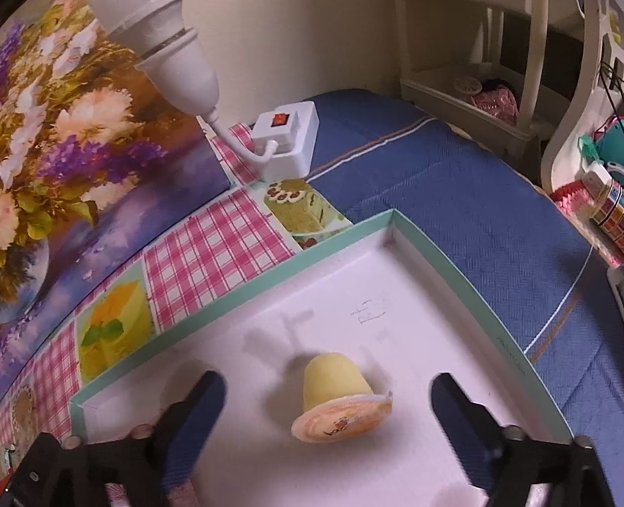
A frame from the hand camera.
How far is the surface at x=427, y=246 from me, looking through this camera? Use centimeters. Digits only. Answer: 15
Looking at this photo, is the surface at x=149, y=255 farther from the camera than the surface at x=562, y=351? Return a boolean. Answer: true
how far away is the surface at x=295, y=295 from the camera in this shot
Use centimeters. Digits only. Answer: 18
